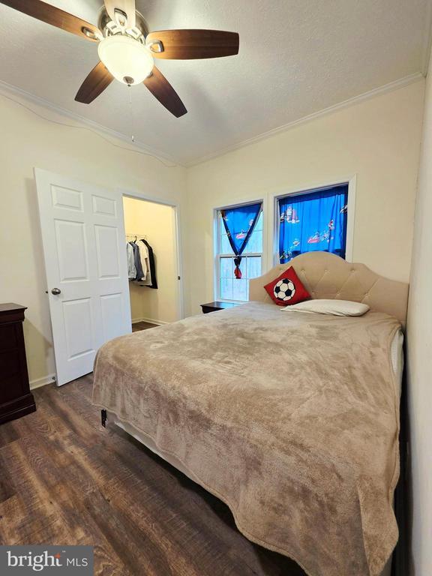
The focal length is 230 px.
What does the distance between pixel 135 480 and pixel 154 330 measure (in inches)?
35.0

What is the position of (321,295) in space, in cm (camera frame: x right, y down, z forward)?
(123, 8, 268)

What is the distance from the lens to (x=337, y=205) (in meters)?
2.59

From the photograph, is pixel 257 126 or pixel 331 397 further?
pixel 257 126

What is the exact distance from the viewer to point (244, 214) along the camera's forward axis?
132 inches

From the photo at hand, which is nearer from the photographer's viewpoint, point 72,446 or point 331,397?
point 331,397

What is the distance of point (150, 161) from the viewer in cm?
332

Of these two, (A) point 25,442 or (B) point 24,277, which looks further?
(B) point 24,277

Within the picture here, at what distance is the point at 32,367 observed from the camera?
7.78ft

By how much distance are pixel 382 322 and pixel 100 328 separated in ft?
9.59

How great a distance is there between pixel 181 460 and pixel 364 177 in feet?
9.40

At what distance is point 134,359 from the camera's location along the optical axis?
1.32m

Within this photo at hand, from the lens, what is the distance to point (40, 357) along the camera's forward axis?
2.43m

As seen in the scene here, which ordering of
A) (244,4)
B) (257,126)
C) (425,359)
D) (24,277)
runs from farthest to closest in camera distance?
(257,126)
(24,277)
(244,4)
(425,359)

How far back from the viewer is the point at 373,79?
6.78 feet

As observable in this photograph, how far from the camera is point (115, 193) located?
9.37 feet

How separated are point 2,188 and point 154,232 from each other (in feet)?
7.81

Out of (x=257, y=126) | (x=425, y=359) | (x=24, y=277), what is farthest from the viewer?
(x=257, y=126)

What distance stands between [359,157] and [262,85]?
1.20 meters

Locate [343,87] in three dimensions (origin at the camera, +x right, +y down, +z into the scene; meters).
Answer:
(1.19, -1.87, 2.15)

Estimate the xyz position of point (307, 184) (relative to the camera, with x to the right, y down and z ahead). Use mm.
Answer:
(1073, -1223, 2707)

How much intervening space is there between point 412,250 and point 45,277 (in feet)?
11.8

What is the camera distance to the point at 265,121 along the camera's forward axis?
104 inches
